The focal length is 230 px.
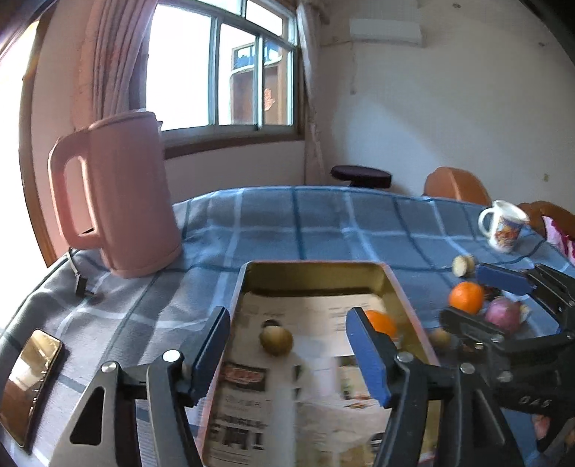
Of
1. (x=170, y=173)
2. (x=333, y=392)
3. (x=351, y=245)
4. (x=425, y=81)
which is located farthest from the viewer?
(x=425, y=81)

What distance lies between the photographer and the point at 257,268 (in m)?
0.234

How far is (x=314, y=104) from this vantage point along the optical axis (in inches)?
84.78

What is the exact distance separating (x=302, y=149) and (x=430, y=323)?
2.380 metres

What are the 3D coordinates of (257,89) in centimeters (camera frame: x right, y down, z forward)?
(-24.4, -119.4, 160.5)

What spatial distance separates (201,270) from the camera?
0.945ft

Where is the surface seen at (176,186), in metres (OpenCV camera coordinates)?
(-0.593, -0.260, 1.112)

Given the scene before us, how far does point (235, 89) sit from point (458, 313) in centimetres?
183.2

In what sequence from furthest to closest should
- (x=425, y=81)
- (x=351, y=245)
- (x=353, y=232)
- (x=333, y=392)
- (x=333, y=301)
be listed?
1. (x=425, y=81)
2. (x=353, y=232)
3. (x=351, y=245)
4. (x=333, y=301)
5. (x=333, y=392)

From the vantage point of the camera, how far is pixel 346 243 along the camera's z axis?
0.357m

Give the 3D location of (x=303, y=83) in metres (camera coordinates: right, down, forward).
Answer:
(0.167, -1.595, 2.041)

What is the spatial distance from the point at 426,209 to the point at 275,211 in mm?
325

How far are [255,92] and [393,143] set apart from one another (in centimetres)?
154.0

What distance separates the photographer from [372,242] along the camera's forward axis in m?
0.352

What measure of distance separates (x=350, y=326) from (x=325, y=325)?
11.0cm

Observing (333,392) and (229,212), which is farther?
(229,212)

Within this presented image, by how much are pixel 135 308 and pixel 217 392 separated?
0.156 metres

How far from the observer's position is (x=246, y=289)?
9.25 inches

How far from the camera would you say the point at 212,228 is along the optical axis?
0.382 m

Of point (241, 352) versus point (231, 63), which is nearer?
point (241, 352)

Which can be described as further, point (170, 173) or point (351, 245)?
point (170, 173)

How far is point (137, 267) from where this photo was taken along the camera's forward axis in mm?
272

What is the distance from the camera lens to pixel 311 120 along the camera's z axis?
7.395ft
